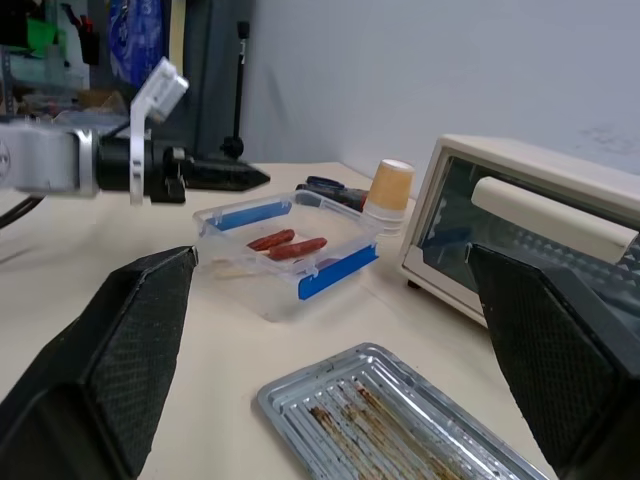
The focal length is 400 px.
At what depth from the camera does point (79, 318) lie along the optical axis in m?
0.064

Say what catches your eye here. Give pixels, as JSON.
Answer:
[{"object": "clear box", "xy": [285, 262]}]

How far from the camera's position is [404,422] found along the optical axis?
28.8 cm

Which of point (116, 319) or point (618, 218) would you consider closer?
point (116, 319)

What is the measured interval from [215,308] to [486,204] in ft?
0.908

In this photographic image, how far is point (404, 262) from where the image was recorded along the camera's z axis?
1.520 feet

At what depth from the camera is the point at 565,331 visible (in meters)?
0.065

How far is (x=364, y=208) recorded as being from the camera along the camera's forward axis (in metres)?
0.647

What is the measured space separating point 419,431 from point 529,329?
0.802 feet

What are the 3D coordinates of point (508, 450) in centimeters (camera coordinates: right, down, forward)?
(13.8, 15.2, 27.9)

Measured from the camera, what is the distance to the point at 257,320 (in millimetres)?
375

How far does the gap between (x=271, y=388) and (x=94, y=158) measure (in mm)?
224

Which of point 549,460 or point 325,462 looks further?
point 325,462

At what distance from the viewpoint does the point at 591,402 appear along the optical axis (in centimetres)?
6.0

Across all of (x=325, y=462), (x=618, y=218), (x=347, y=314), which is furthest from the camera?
(x=347, y=314)

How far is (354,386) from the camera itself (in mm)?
311

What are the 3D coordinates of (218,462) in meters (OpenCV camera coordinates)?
(-0.059, 0.135, 0.236)

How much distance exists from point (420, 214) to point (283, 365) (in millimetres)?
235
